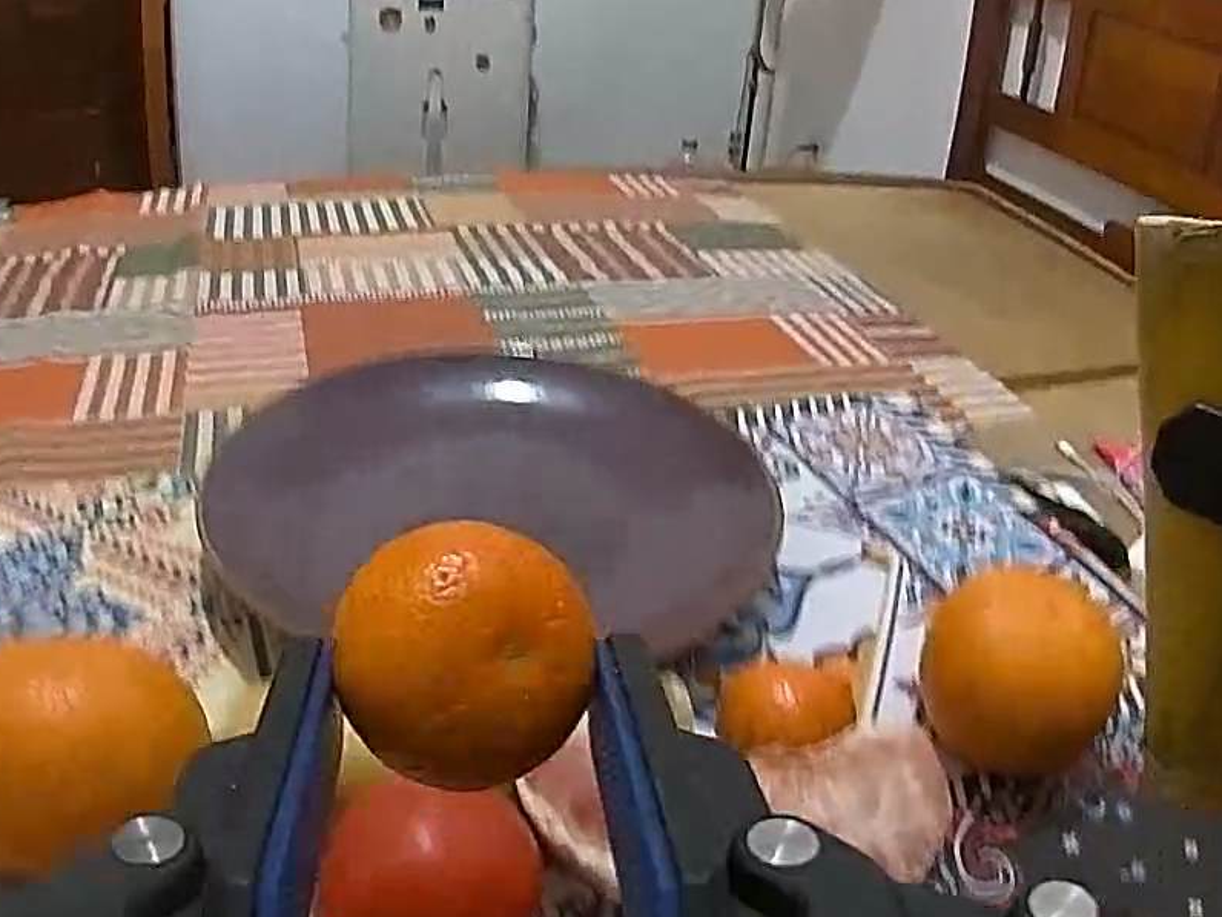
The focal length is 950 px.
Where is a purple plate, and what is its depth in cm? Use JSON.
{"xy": [651, 496], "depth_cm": 33.4}
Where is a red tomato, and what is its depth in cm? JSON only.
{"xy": [430, 885], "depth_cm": 16.3}
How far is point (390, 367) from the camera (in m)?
0.395
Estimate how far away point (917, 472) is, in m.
0.371
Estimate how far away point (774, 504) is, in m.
0.306
